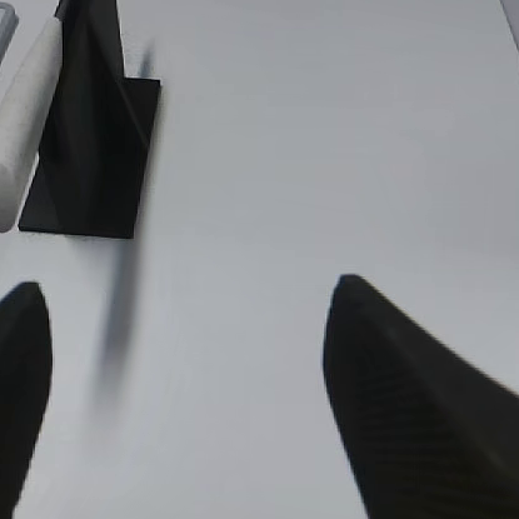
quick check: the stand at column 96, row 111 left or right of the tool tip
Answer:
My answer: left.
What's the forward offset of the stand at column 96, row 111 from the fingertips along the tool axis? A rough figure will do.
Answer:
I'd say 29 centimetres.
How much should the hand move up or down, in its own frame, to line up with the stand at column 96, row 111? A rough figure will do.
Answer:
Shift 4 centimetres down.
